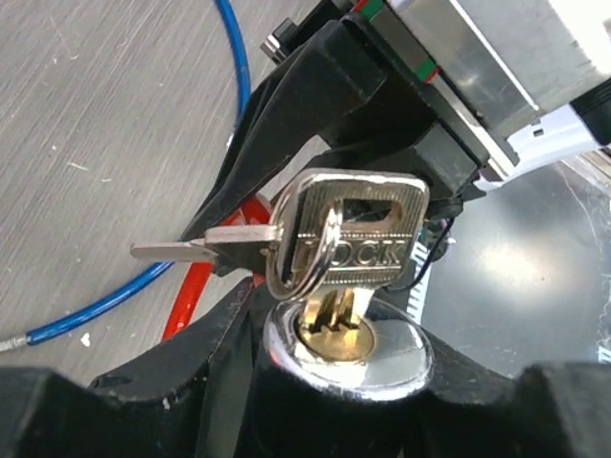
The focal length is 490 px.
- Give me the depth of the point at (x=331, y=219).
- Looking through the camera, the point at (x=331, y=219) is about 81 mm away.
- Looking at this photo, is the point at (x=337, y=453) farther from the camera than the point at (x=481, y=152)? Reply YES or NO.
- NO
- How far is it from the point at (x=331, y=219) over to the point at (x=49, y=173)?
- The vector from the point at (x=331, y=219) to the point at (x=49, y=173) has a length of 420 mm.
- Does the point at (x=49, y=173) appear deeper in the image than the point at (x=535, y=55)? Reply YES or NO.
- YES
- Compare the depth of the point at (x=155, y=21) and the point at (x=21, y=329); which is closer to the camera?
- Checking the point at (x=155, y=21) against the point at (x=21, y=329), the one with less depth is the point at (x=21, y=329).
